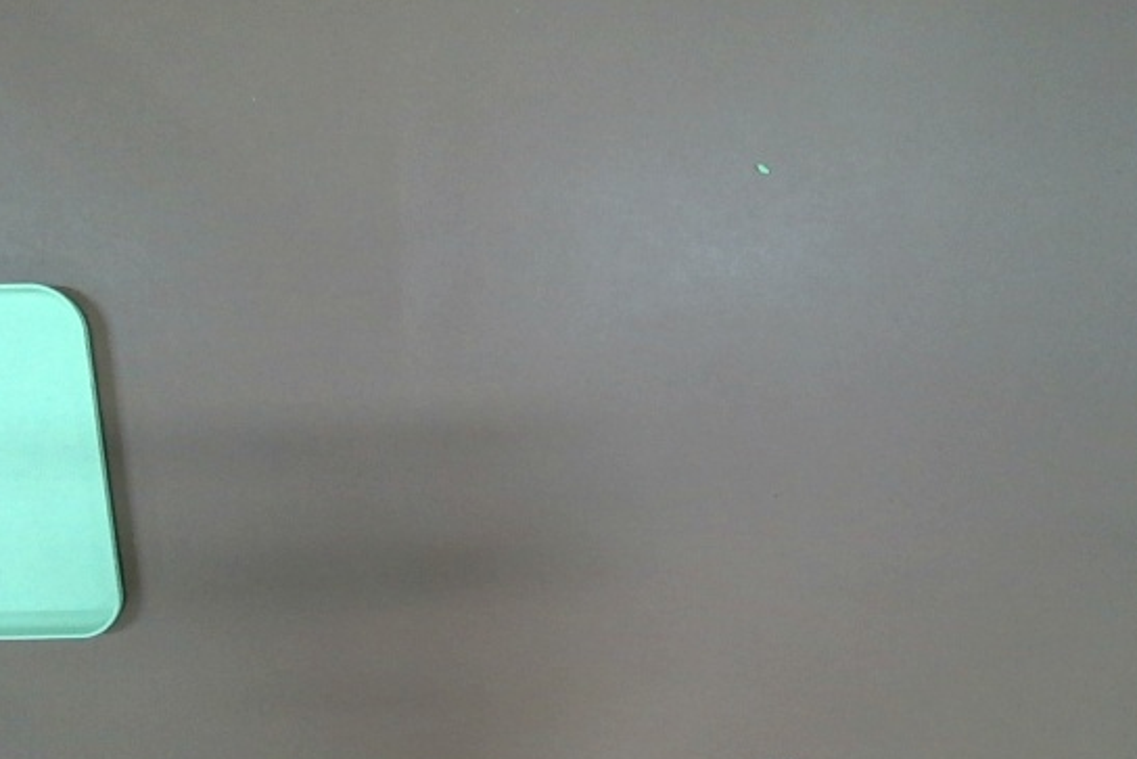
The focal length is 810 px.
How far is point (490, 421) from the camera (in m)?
0.59
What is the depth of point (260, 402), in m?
0.59
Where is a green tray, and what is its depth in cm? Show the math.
Position in the image: (7, 536)
Endpoints: (4, 285), (10, 638)
Apparent span = √((10 - 4)² + (638 - 285)²) = 353 px
Actual span ≈ 27.1 cm
Distance from the camera = focal length · actual span / apparent span = 810 · 27.1 / 353 = 62.2 cm
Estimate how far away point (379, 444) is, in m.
0.60
